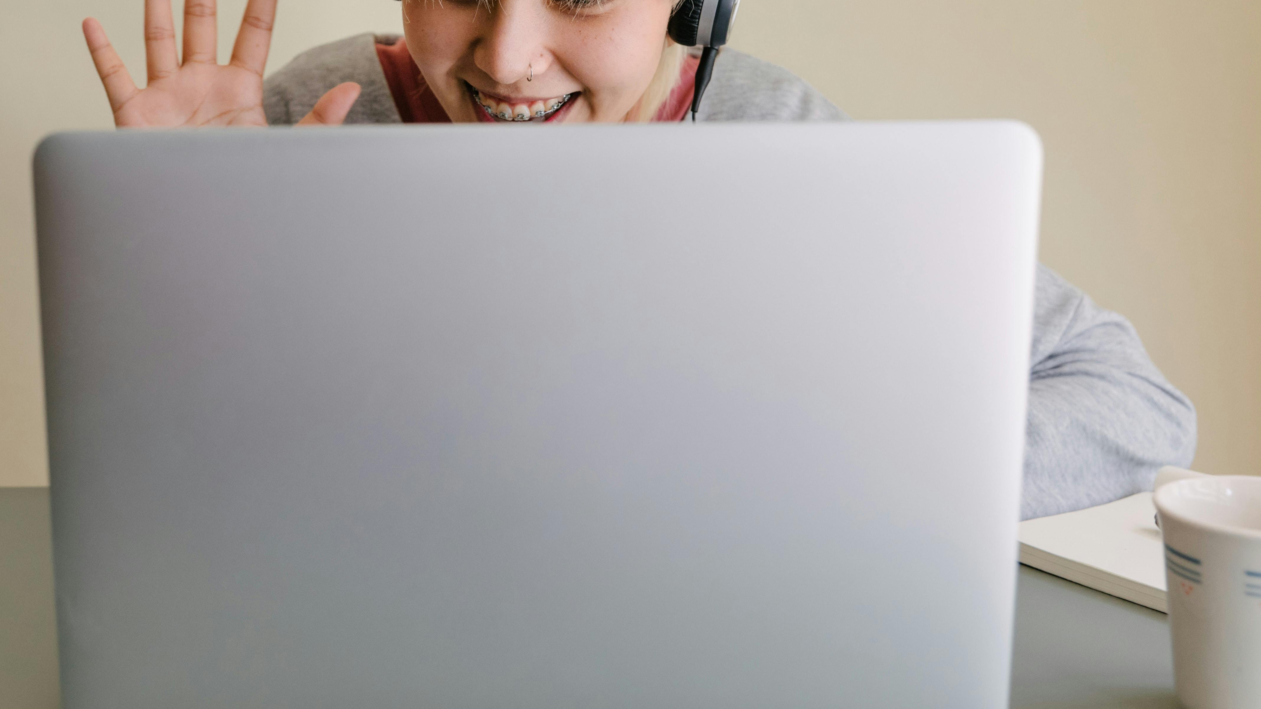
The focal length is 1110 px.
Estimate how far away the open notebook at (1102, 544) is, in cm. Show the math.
Endpoints: (1019, 551), (1163, 551)
True size ≈ 8.6 cm
Apparent size = 1163 - 1019 = 144 px
Distance = focal length · true size / apparent size = 1110 · 8.6 / 144 = 66.3 cm
